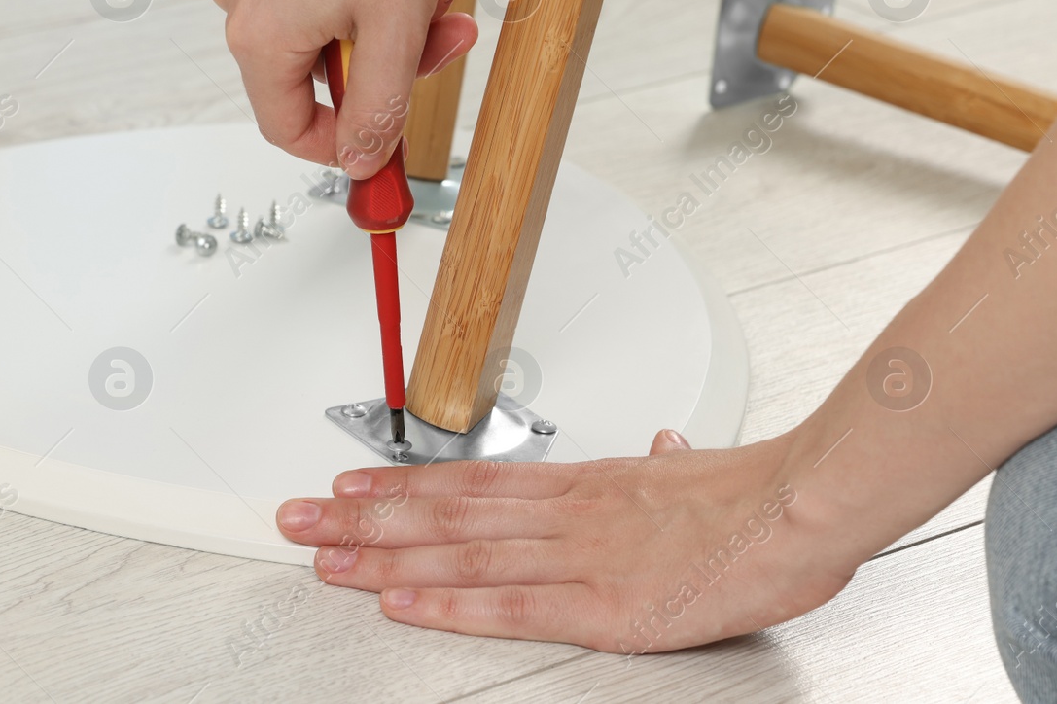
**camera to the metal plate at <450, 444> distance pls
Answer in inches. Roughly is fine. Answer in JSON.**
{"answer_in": 32}

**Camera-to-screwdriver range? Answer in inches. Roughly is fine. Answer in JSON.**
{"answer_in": 30}

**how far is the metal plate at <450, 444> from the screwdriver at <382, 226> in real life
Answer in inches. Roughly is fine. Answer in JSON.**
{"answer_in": 4}

